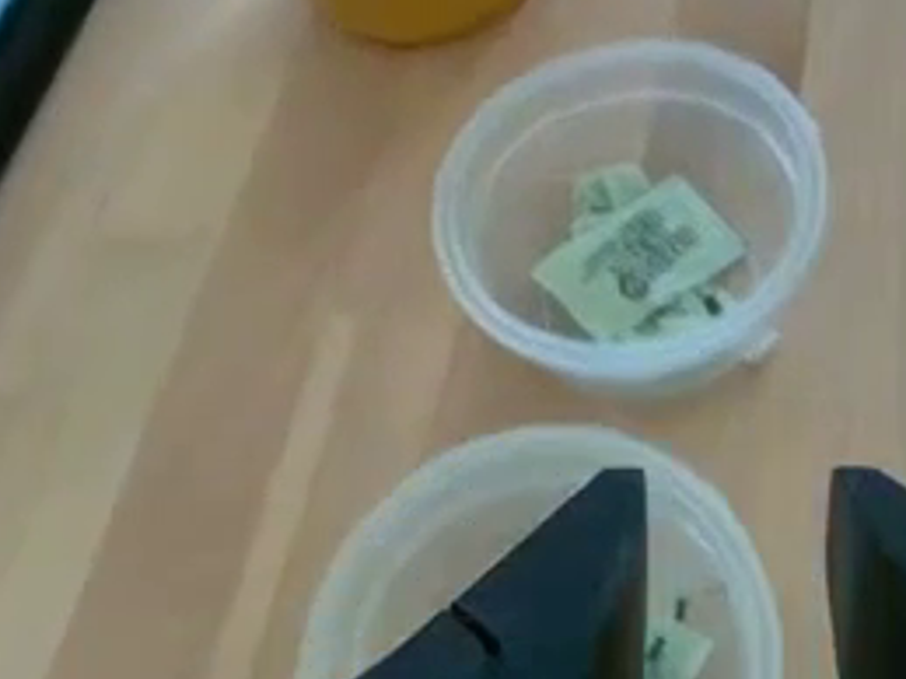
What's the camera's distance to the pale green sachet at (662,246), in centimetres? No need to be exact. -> Close to 34 centimetres.
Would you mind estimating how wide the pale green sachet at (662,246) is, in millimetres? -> 34 millimetres wide.
